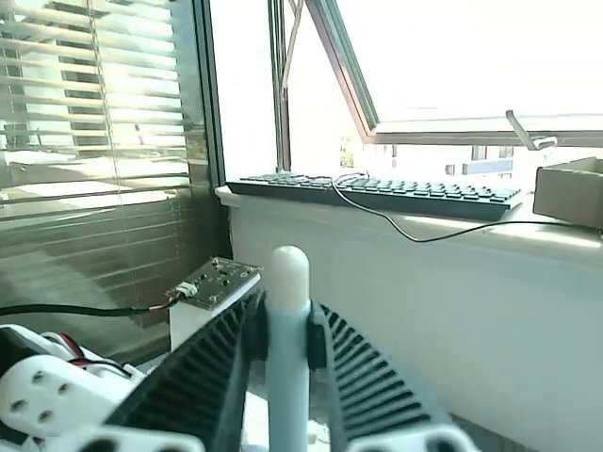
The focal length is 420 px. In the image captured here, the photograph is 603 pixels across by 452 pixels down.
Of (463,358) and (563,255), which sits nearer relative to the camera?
(563,255)

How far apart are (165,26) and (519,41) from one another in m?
0.658

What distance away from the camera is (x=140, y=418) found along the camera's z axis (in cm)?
8.0

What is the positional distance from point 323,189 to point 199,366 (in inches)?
20.24

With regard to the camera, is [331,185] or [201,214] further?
[201,214]

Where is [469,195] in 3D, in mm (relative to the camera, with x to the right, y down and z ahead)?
(185, -37, 502)

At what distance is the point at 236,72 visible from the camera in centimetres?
85.9

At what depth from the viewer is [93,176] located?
68.8cm

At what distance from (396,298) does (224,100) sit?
52.1cm

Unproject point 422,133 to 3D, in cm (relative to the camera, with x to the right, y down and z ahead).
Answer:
(26.7, -22.8, 103.7)

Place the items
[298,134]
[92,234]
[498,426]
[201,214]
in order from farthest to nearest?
[298,134], [201,214], [92,234], [498,426]

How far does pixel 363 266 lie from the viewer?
2.044 ft

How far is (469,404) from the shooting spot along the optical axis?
55.3 cm

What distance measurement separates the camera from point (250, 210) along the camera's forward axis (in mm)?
747

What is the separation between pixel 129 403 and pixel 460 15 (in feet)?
3.145

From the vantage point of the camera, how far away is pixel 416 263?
55.9 centimetres

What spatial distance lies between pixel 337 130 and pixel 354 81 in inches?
5.03

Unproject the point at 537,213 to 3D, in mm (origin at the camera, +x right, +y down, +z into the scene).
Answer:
(240, -14, 456)

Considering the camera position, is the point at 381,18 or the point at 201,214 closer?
the point at 201,214

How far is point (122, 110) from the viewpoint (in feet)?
2.358

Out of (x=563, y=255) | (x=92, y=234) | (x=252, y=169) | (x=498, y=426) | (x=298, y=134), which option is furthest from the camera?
(x=298, y=134)

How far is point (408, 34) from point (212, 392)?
1008 millimetres

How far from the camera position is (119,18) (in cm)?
69.8
